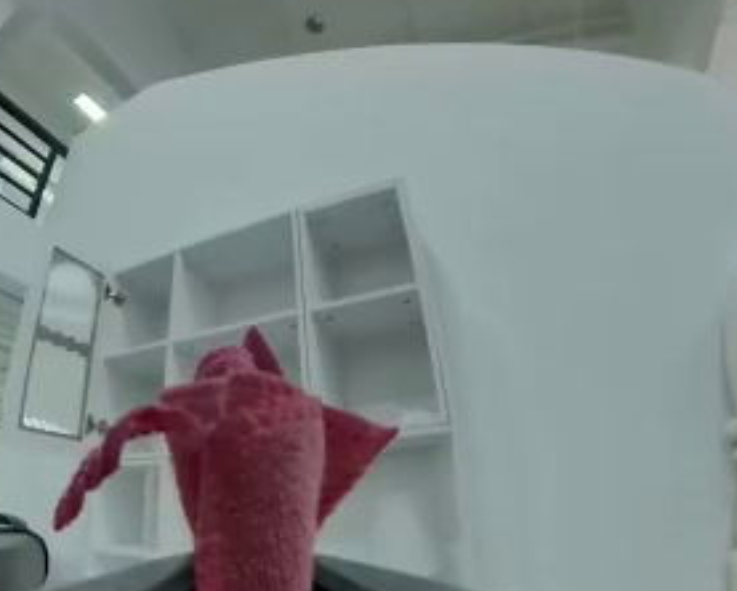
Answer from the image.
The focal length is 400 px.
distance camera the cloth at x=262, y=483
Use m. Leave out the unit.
0.08
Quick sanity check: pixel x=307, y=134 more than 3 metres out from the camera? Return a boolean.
false
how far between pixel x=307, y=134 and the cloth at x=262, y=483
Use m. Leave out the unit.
1.66
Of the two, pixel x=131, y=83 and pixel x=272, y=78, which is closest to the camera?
pixel x=272, y=78
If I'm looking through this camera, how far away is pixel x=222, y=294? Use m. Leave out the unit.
1.30
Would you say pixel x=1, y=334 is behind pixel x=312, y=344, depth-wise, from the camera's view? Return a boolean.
true
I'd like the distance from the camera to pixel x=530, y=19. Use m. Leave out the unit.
4.12
